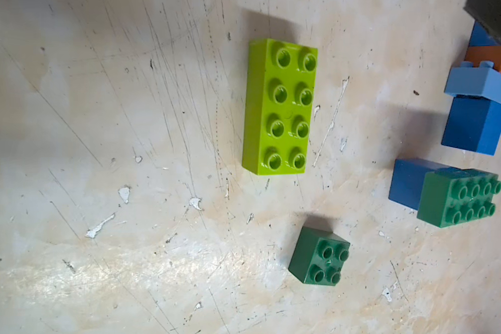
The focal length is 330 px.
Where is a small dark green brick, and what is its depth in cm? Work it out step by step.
Pixel: (318, 257)
Edges: (295, 250), (342, 266)
Span in the image = √((342 − 295)² + (266 − 250)²) = 50 px
True span ≈ 3.6 cm
Distance = focal length × true span / span in the image = 330 × 3.6 / 50 = 23.8 cm
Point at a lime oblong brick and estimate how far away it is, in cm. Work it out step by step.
Pixel: (280, 107)
Edges: (246, 105), (312, 110)
Span in the image = √((312 − 246)² + (110 − 105)²) = 66 px
True span ≈ 3.6 cm
Distance = focal length × true span / span in the image = 330 × 3.6 / 66 = 18.0 cm
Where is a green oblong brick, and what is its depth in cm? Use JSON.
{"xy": [457, 197], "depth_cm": 21.3}
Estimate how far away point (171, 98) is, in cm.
16.0
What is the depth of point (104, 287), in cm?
16.8
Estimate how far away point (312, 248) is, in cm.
21.8
